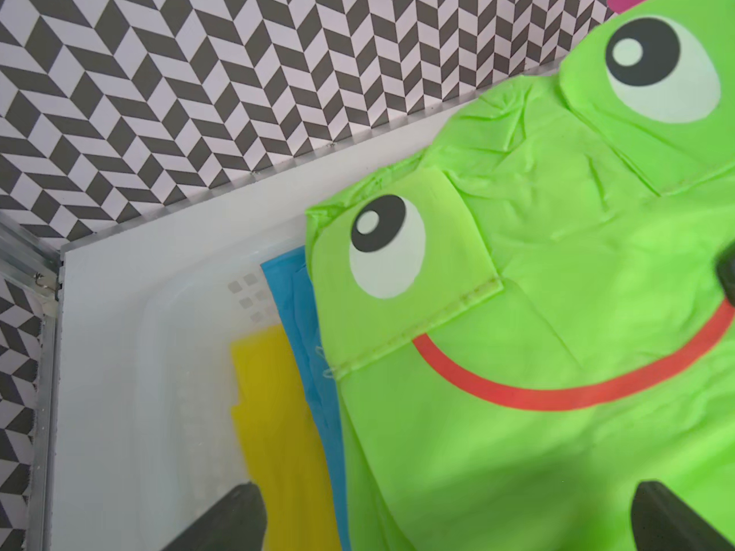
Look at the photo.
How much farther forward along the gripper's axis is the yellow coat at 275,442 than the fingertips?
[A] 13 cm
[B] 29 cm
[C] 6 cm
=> A
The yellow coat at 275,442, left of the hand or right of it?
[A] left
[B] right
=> A
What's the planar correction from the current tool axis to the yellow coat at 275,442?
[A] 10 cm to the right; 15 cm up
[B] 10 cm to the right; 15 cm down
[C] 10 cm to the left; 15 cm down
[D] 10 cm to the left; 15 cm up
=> C
